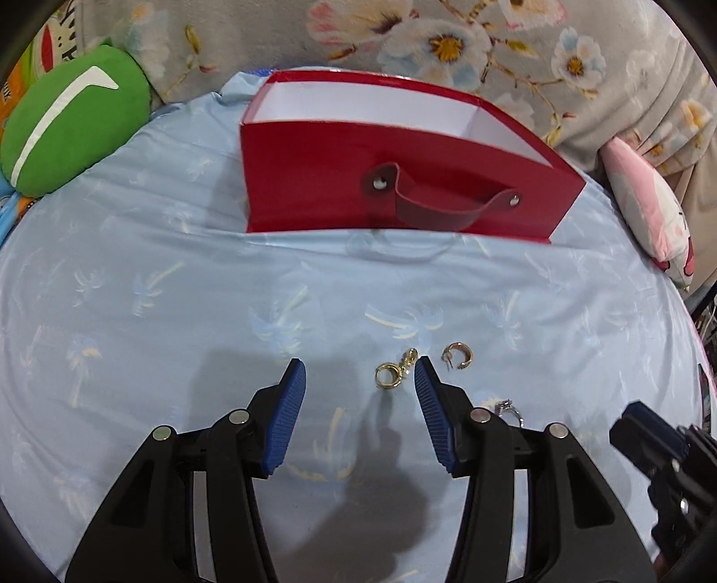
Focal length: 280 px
more distant of the spot at (178, 272) / the spot at (203, 155): The spot at (203, 155)
more distant of the spot at (515, 363) / the spot at (451, 187): The spot at (451, 187)
more distant of the spot at (481, 414) / the spot at (513, 85): The spot at (513, 85)
the spot at (412, 146) distance from lens: 6 inches
